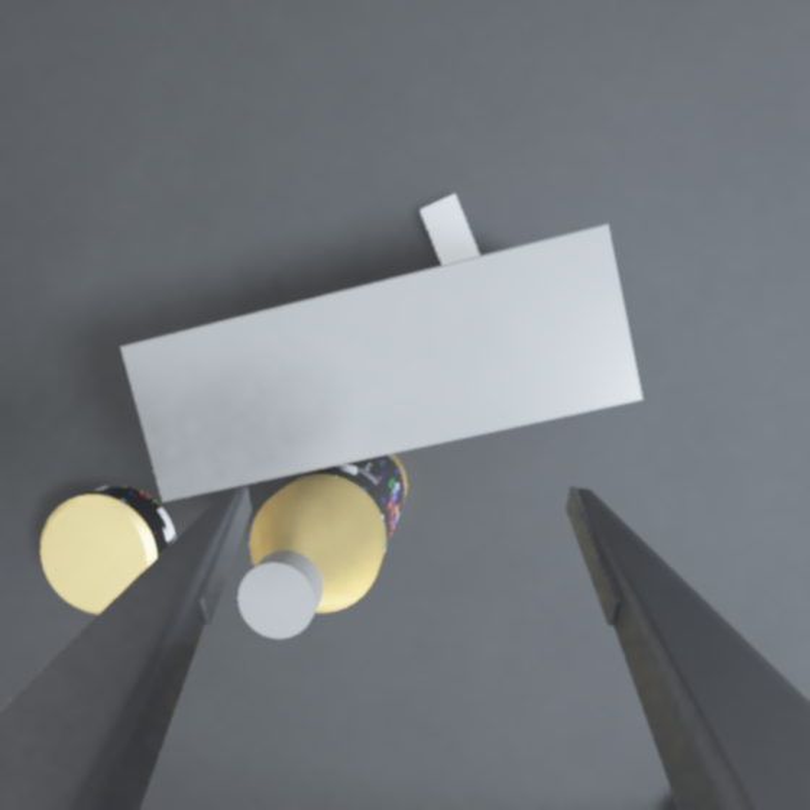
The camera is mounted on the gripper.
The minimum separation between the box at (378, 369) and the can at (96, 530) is 8 cm.
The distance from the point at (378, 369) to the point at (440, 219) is 15 cm.
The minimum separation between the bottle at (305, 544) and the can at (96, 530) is 11 cm.
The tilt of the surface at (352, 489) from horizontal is 89 deg.
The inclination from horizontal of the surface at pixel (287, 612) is 0 deg.
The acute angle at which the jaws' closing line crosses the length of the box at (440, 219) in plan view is 67 deg.
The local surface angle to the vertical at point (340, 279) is 90 deg.
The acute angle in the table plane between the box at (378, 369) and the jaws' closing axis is 13 deg.
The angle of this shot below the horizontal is 82 deg.
